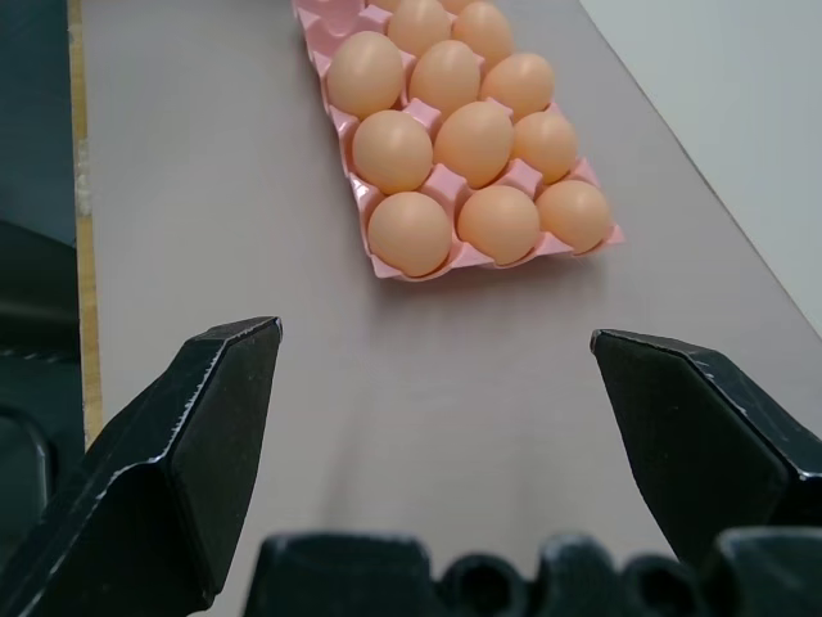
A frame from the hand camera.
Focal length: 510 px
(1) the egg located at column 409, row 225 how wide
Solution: 4 cm, roughly.
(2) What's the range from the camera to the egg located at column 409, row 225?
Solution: I'd estimate 22 cm.
